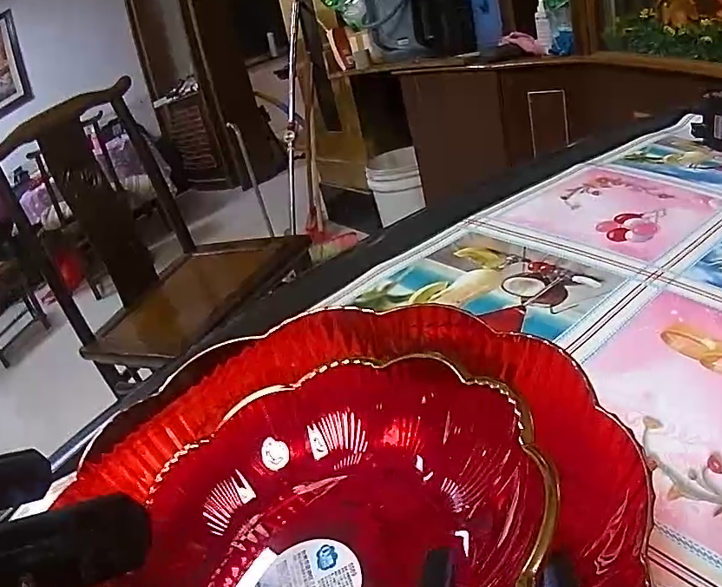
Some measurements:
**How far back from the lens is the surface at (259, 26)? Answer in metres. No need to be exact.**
3.7

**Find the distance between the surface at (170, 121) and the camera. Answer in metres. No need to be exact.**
4.1

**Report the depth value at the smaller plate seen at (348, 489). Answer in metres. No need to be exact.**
0.2

